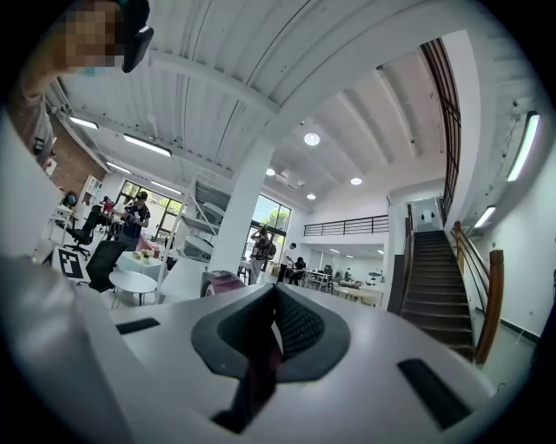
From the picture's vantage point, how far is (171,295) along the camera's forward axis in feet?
3.41

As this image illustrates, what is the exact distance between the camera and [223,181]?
327.8cm

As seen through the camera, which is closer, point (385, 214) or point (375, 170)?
point (385, 214)

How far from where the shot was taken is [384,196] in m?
5.19

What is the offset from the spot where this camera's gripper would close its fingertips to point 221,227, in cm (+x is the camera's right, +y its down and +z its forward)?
(-54.3, 1.7, 114.1)

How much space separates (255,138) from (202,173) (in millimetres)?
2135

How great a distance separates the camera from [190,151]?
2341mm

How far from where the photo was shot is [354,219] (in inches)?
235.94

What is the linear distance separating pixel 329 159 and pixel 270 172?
303.5cm

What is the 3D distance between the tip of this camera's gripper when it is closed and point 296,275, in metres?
4.85

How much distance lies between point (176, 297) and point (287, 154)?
633.9 cm

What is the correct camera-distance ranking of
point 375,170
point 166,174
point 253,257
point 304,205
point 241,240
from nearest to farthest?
point 241,240
point 253,257
point 166,174
point 375,170
point 304,205

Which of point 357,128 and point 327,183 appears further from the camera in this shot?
point 327,183

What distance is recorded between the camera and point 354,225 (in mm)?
5961

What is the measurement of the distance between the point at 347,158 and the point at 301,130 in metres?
2.64

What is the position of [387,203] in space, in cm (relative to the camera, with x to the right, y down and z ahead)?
(507.3, -79.4, 495.5)

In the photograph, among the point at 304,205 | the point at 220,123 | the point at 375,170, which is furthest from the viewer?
the point at 304,205

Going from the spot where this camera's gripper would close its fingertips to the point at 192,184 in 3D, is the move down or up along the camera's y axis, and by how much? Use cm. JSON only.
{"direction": "up", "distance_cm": 44.8}

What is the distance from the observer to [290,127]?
1313 mm

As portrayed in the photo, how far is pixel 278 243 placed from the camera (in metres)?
7.82

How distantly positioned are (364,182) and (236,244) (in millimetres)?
7486

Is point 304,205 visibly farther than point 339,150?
Yes

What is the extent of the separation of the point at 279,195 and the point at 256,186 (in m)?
6.52

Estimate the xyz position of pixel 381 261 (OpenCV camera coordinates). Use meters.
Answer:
(5.222, 2.047, 5.391)

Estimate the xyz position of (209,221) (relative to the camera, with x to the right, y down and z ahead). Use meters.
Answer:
(-0.777, 0.011, 1.415)

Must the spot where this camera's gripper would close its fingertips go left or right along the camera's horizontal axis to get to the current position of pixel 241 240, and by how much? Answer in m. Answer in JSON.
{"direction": "left", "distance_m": 0.342}

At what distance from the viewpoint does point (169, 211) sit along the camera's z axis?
516.4 cm
